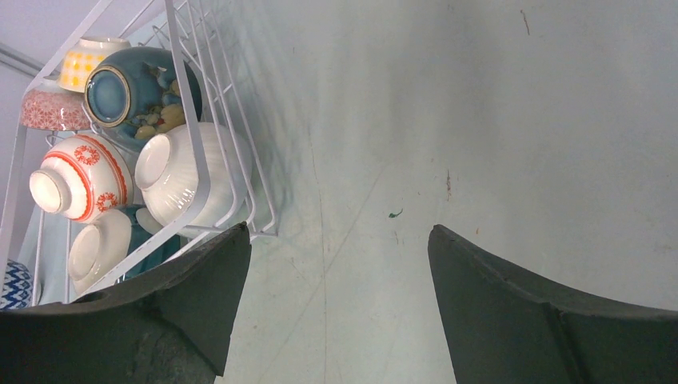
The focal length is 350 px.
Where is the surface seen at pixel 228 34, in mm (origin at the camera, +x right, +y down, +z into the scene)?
(-161, -224, 485)

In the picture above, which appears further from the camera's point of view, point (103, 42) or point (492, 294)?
point (103, 42)

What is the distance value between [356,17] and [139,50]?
235 mm

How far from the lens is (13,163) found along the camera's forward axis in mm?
430

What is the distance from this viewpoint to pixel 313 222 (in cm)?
31.0

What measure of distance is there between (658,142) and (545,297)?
196 millimetres

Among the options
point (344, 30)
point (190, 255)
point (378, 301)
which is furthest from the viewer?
point (344, 30)

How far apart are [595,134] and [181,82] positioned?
1.020ft

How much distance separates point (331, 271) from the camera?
0.939 feet

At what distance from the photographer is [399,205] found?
27.3cm

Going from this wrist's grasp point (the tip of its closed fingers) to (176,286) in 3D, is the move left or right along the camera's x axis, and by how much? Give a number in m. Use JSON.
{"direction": "left", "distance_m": 0.038}

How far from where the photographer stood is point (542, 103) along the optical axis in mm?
239

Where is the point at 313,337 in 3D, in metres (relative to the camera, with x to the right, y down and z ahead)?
(-0.023, 0.117, 0.277)

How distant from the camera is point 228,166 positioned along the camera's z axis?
285 mm

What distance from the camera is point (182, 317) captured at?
0.085 m

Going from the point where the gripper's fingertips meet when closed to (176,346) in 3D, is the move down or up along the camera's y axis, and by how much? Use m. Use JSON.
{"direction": "down", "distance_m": 0.020}

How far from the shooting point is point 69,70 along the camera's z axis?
421 mm

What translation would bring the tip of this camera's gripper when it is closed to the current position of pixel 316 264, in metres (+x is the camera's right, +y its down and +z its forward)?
(-0.020, 0.045, 0.146)

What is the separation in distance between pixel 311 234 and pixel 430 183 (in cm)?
11.3

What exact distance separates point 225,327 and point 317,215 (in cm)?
19.5

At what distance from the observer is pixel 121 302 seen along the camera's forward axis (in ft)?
0.225

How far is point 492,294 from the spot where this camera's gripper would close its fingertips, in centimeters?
7.5

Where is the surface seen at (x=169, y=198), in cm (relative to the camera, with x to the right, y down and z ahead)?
(-15.1, 0.6, 30.0)

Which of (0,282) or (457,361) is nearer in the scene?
(457,361)

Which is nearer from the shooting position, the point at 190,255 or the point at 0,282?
the point at 190,255

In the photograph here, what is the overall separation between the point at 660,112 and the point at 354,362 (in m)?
0.255

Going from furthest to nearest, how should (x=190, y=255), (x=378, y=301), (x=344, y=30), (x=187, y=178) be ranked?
(x=344, y=30) > (x=187, y=178) > (x=378, y=301) > (x=190, y=255)
